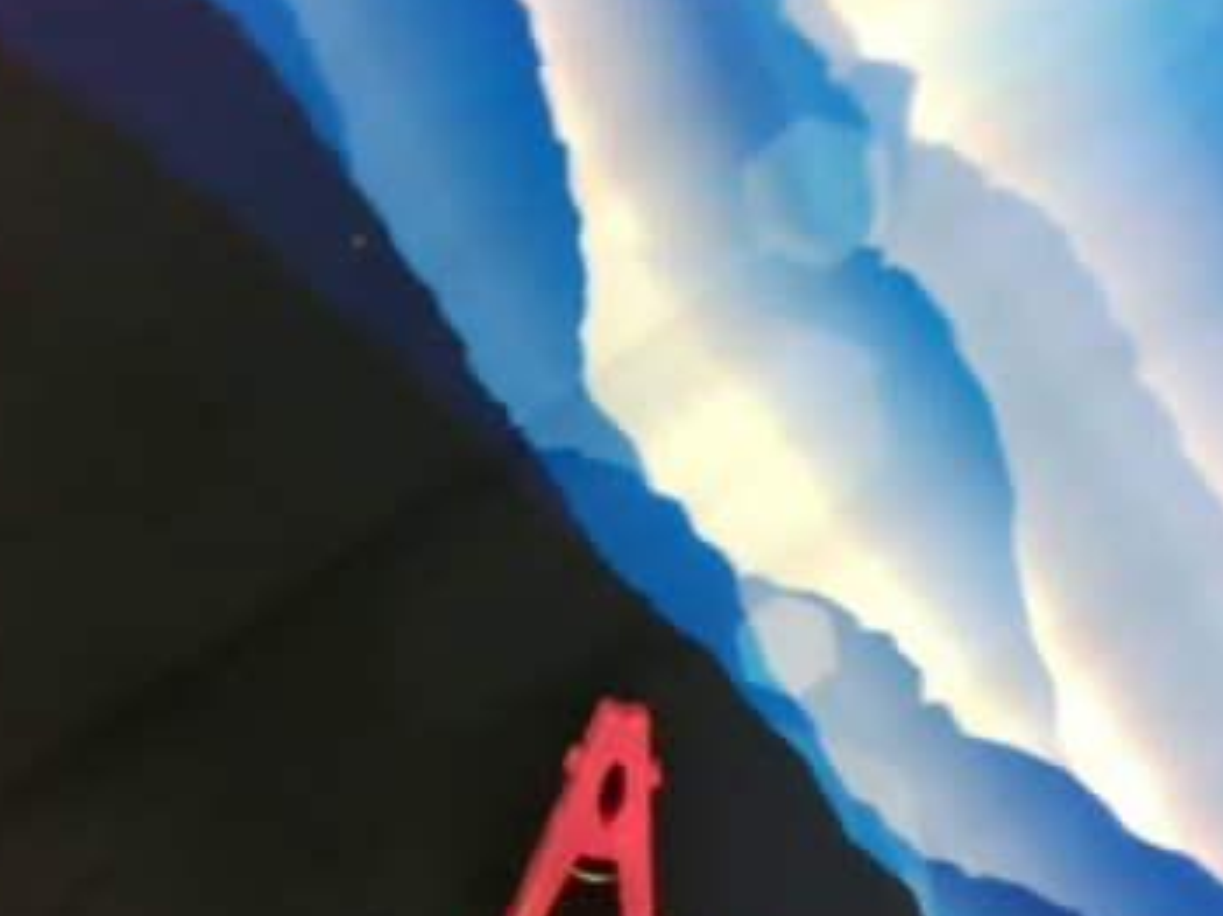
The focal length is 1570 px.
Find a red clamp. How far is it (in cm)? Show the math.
Location: (602, 812)
Edge pixels: (545, 836), (652, 877)
Apparent span = sqrt((652 - 545)^2 + (877 - 836)^2) = 115 px
Actual span ≈ 2.2 cm
Depth = focal length * actual span / apparent span = 1570 * 2.2 / 115 = 30.0 cm
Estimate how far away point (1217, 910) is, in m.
0.304
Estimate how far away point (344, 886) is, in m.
0.300
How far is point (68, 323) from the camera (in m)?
0.286
